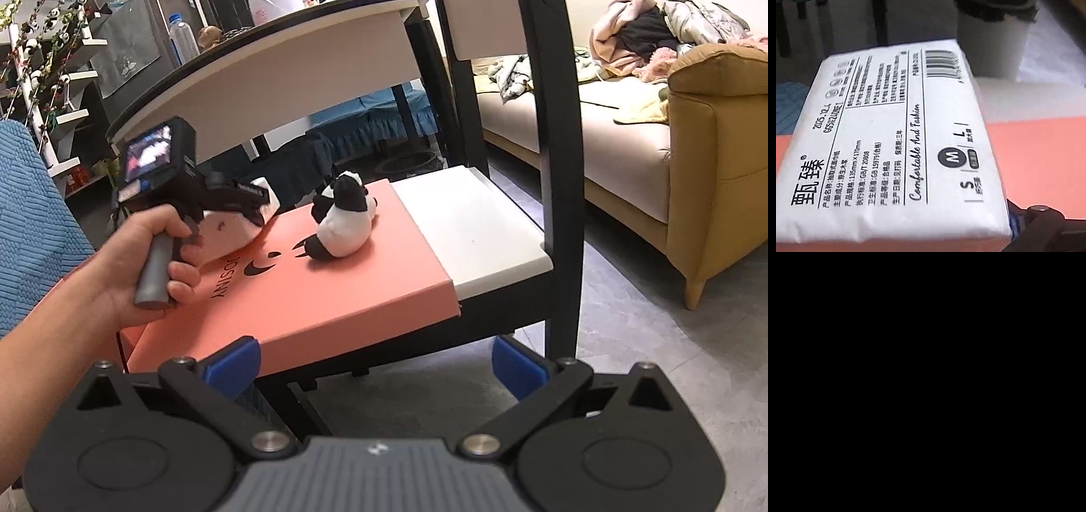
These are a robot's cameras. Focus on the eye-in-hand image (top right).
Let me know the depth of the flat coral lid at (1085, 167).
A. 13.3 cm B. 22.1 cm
B.
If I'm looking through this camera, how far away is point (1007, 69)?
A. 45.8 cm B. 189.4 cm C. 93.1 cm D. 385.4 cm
C.
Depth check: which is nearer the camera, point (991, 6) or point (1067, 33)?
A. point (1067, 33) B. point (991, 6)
B.
